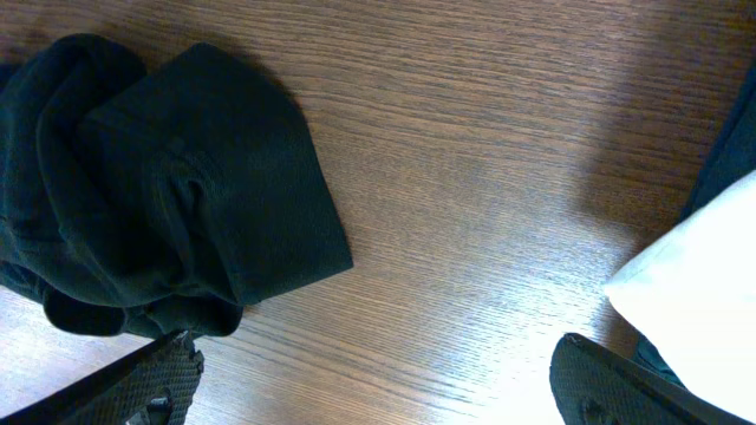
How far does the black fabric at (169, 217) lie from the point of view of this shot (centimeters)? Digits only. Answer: 20
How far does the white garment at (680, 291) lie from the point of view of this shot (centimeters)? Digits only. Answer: 14
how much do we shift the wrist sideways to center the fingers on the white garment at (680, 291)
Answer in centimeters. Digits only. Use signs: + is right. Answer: 12
